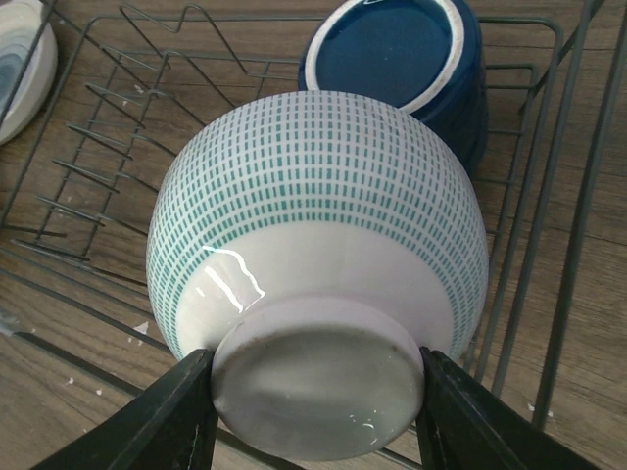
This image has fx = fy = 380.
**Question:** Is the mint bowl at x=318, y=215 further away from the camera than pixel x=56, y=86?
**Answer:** No

